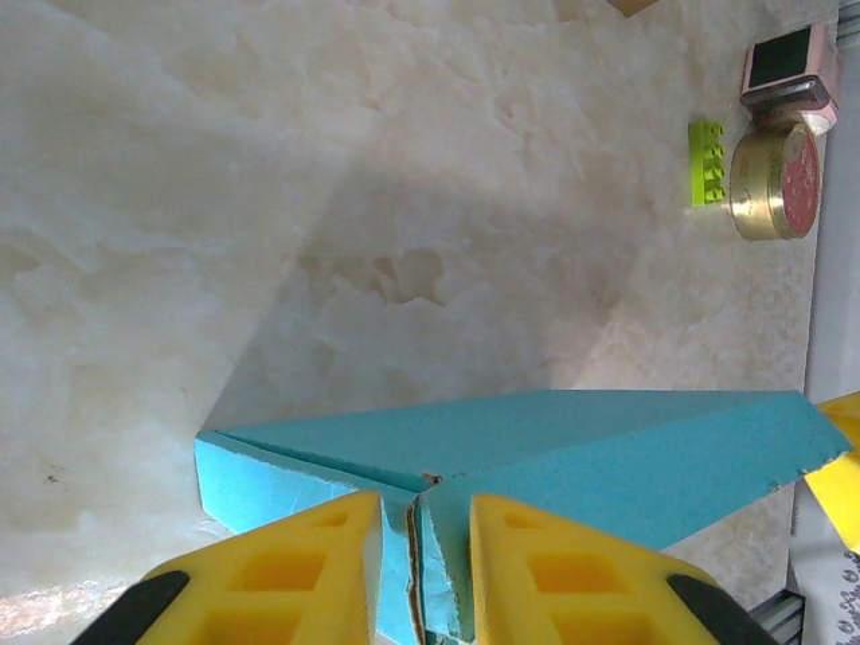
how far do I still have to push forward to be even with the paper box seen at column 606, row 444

Around 3.9 centimeters.

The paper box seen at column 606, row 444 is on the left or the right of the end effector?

Right.

